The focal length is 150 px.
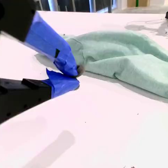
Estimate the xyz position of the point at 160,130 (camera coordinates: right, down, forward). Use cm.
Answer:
(6.9, 4.6, 13.4)

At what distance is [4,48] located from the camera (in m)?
0.356

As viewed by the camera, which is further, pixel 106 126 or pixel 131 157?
pixel 106 126

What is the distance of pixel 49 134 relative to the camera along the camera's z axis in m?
0.144

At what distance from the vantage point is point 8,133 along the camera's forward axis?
5.93 inches

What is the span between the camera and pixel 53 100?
18.5cm

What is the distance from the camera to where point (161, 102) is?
0.161 m

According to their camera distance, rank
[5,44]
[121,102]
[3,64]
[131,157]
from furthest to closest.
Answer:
[5,44]
[3,64]
[121,102]
[131,157]

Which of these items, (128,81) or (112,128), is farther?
(128,81)

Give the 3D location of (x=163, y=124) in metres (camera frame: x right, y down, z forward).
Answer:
(0.074, 0.041, 0.138)

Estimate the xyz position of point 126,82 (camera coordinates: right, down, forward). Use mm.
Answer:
(57, -3, 197)

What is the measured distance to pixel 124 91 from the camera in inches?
7.23

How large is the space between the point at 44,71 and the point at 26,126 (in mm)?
116

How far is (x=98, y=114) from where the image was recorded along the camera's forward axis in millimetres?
158

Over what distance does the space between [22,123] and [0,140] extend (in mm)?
23

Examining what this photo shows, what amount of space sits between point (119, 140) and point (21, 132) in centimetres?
9.0

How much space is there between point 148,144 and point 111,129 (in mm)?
33

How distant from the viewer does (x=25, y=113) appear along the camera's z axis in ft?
0.560

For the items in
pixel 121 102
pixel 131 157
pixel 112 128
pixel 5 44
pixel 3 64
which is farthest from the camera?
pixel 5 44

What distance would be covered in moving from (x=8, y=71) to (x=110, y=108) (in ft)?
0.615

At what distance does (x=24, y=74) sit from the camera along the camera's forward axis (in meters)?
0.246

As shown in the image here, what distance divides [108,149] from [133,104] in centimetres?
6.1
